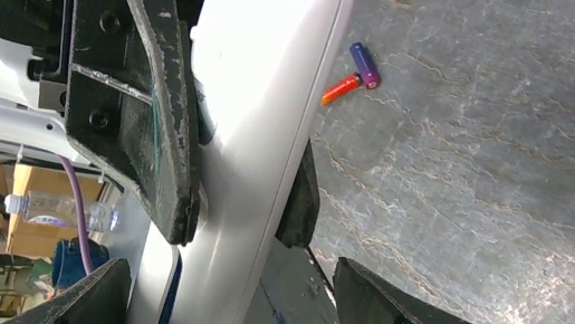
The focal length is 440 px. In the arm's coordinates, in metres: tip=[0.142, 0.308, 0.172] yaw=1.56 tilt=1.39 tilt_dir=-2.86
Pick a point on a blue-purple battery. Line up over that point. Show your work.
Blue-purple battery: at (362, 56)
Where the gripper would land: (482, 300)
Gap right in the picture ≈ -0.047 m
Gap up in the picture ≈ 0.189 m
Picture right, in the arm's axes = (cos(yaw), sin(yaw)) = (cos(1.56), sin(1.56)) = (0.011, 1.000)
Picture up, in the arm's axes = (-sin(yaw), cos(yaw)) = (-1.000, 0.011)
Move = gap right × picture right + gap up × picture up = -0.047 × (0.011, 1.000) + 0.189 × (-1.000, 0.011) = (-0.190, -0.045) m
Target = tip + move = (0.142, 0.308) + (-0.190, -0.045) = (-0.048, 0.263) m
Distance to move = √((-0.190)² + (-0.045)²) = 0.195 m
Already lined up (within 0.02 m)? 0.195 ≥ 0.02, so no
